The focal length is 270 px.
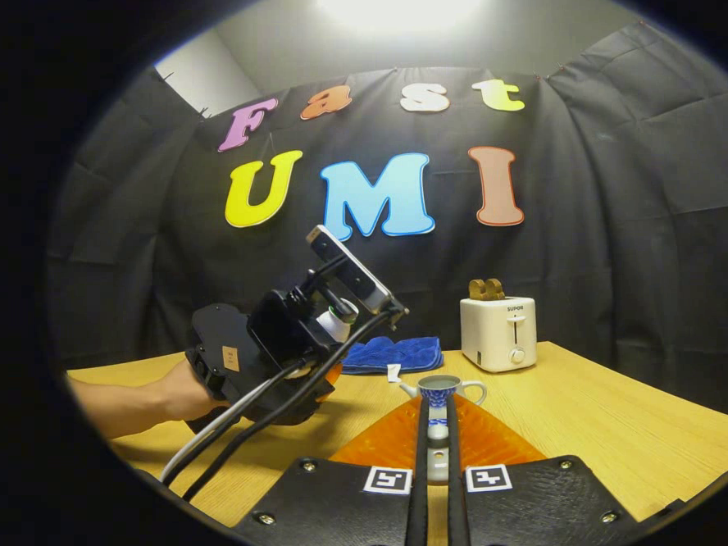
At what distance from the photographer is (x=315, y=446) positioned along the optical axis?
9.61 inches

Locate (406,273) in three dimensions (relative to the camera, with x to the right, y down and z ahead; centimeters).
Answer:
(11.7, 0.1, 72.2)

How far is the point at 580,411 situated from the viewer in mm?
195

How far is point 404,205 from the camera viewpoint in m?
0.735

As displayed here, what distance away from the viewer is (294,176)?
843 millimetres

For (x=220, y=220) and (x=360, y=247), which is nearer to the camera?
(x=360, y=247)

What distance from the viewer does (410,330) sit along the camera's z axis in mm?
714

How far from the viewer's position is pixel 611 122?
40.1 cm

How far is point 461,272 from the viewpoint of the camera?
2.276 ft

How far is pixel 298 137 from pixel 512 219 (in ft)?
2.864

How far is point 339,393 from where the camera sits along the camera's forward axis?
0.426 meters

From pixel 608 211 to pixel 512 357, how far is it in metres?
0.553

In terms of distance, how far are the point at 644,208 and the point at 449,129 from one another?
70.2 centimetres

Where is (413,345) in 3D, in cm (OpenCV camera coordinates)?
(11.6, 20.2, 60.5)

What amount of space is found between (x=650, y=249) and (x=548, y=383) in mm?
476

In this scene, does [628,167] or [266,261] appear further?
[266,261]

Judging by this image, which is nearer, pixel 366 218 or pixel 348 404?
pixel 348 404
